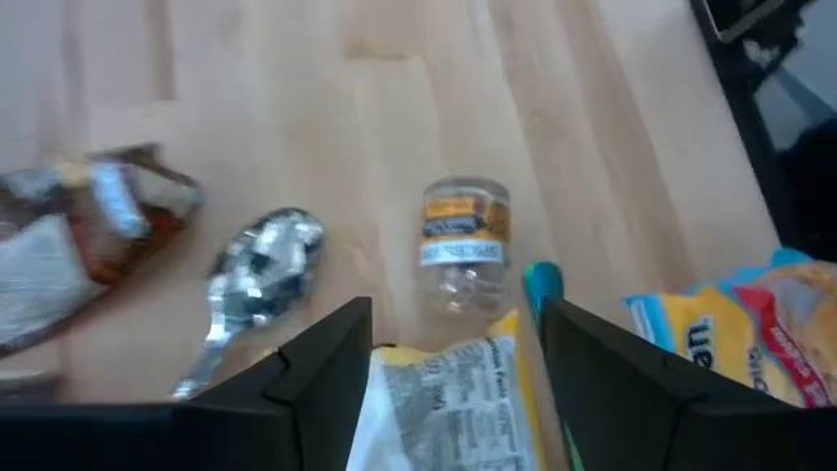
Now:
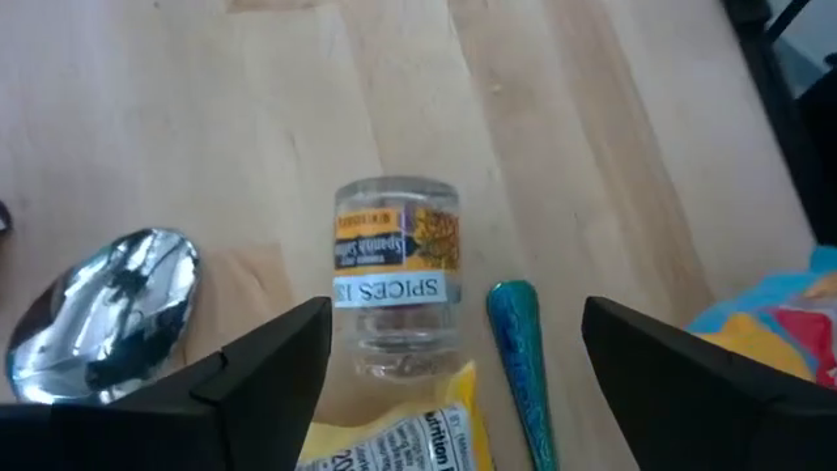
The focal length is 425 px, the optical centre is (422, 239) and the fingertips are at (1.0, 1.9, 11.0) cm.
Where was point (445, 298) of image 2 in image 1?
[501, 261]
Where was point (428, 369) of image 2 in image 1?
[487, 308]
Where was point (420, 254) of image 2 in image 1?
[487, 229]
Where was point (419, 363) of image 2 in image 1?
[482, 303]
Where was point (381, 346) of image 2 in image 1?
[455, 289]
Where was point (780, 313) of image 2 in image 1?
[738, 290]
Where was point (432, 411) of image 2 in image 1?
[490, 337]
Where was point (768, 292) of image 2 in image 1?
[737, 278]
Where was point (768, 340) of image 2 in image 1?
[726, 304]
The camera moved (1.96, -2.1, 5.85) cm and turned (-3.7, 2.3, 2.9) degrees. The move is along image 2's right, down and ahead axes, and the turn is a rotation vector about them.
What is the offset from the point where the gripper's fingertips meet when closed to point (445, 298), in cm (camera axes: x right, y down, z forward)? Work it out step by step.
Same point in image 1: (501, 261)
Lens distortion: small
Corrected for the turn = (501, 261) rotated by (3.7, -2.3, -2.9) degrees = (484, 230)
Shift in y = 230 - 298 = -68 px
Pixels from centre = 230 - 239 = -9 px
Depth = (focal length * move down - pixels from centre * move ahead) / shift = (425 * (-2.1) - (-9) * 5.85) / (-68) = (-892.5 - (-52.65)) / (-68) = -839.85 / (-68) = 12.4 cm
Right of the camera = (x - centre x) * depth / focal length = (445 - 422) * 12.4 / 425 = 0.7 cm
Down from the camera = (y - centre y) * depth / focal length = (298 - 239) * 12.4 / 425 = 1.7 cm
Offset = (right, down, depth) - fingertips = (0.7, 1.7, 12.4) - (1.0, 1.9, 11.0) = (-0.3, -0.2, 1.4) cm
Between the fingers? maybe
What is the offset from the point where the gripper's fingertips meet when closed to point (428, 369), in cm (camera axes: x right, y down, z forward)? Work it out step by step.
Same point in image 1: (487, 308)
Lens distortion: small
Corrected for the turn = (487, 308) rotated by (3.7, -2.3, -2.9) degrees = (472, 277)
Shift in y = 277 - 369 = -92 px
Pixels from centre = 277 - 239 = 38 px
Depth = (focal length * move down - pixels from centre * move ahead) / shift = (425 * (-2.1) - 38 * 5.85) / (-92) = (-892.5 - 222.3) / (-92) = -1114.8 / (-92) = 12.1 cm
Right of the camera = (x - centre x) * depth / focal length = (428 - 422) * 12.1 / 425 = 0.2 cm
Down from the camera = (y - centre y) * depth / focal length = (369 - 239) * 12.1 / 425 = 3.7 cm
Offset = (right, down, depth) - fingertips = (0.2, 3.7, 12.1) - (1.0, 1.9, 11.0) = (-0.8, 1.8, 1.1) cm
Between the fingers? no
